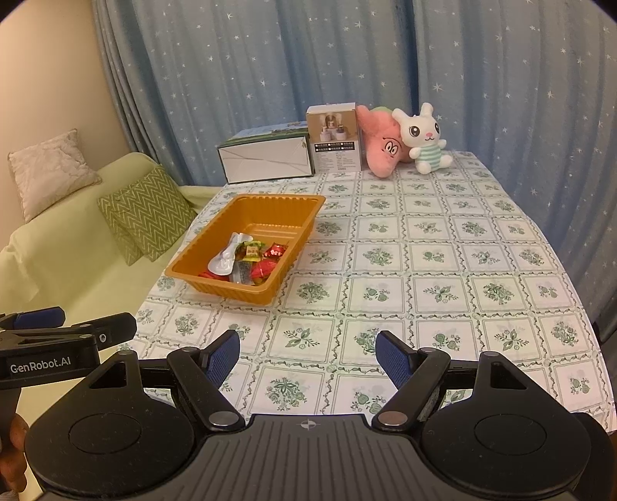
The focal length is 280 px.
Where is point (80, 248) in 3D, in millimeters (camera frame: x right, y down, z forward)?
(-1076, -88, 1056)

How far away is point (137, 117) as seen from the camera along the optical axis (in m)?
1.26

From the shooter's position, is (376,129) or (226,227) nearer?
(226,227)

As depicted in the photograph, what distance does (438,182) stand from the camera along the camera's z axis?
661 millimetres

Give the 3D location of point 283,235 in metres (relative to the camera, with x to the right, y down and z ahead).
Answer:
(-0.050, -0.066, 0.593)

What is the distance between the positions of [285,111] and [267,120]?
0.308 feet

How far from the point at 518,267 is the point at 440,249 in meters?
0.15

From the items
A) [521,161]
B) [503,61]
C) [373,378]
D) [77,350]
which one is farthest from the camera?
[521,161]

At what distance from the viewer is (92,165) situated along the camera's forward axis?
48.15 inches

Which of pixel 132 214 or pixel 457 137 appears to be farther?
pixel 132 214

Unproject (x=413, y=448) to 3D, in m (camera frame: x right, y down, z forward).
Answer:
(0.022, 0.037, 0.048)

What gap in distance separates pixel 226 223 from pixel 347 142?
1.288 ft

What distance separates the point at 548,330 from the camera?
1.005 feet

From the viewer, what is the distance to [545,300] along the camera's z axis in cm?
34.4

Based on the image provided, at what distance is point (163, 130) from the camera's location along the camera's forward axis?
1.31 meters

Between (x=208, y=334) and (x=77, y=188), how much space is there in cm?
122.6

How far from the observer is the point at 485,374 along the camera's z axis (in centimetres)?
6.8

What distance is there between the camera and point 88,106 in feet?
3.60

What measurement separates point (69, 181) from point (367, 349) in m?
1.44

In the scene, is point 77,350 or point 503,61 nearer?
point 77,350

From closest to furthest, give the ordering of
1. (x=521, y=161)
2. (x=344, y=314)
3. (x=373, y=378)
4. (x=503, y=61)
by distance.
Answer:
1. (x=373, y=378)
2. (x=344, y=314)
3. (x=503, y=61)
4. (x=521, y=161)

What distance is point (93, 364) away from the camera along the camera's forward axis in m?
0.10

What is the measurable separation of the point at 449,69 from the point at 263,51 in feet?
2.18
